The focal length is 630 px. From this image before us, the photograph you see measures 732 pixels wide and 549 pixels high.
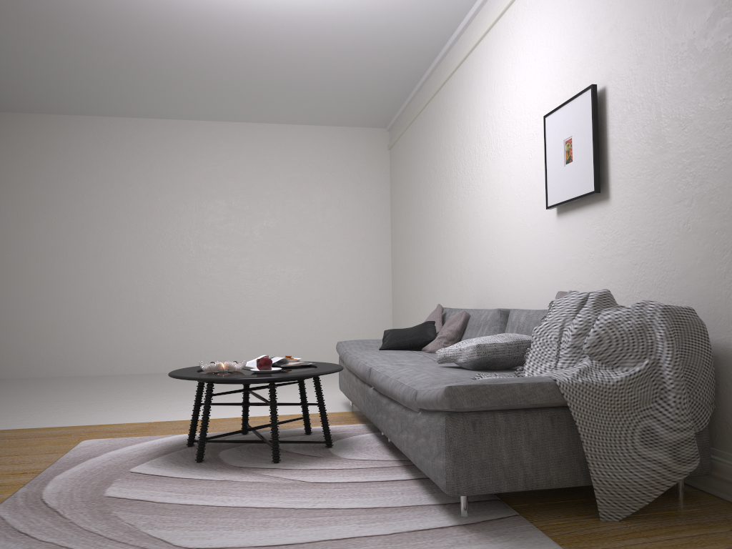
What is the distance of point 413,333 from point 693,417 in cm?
237

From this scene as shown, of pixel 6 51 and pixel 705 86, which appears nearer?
pixel 705 86

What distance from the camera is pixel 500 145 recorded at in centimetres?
474

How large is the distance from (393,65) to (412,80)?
1.58 ft

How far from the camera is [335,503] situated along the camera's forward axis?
2.46 metres

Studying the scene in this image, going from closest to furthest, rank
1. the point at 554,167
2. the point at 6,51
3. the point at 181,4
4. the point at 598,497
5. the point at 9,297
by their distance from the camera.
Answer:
the point at 598,497
the point at 554,167
the point at 181,4
the point at 6,51
the point at 9,297

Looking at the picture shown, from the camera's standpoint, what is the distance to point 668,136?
282 cm

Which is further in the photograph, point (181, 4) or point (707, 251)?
point (181, 4)

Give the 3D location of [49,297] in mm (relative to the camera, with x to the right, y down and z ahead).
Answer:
(-4145, 265, 7683)

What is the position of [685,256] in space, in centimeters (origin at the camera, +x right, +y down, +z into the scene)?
(126, -8, 271)

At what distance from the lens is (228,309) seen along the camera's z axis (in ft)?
26.6

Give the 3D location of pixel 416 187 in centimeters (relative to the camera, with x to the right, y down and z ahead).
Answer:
(29, -100, 723)

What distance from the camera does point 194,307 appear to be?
26.3ft

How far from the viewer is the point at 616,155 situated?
3.22 meters

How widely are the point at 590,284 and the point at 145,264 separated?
6102 mm

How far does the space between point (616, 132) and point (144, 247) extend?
6.36m

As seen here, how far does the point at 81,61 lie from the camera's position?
6149 mm

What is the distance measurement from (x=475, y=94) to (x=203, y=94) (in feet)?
11.3

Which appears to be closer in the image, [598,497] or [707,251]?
[598,497]

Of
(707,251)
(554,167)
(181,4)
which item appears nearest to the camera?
(707,251)

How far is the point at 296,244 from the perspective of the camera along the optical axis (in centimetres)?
834

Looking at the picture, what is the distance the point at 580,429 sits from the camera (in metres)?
2.26

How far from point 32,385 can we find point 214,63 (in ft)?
12.9
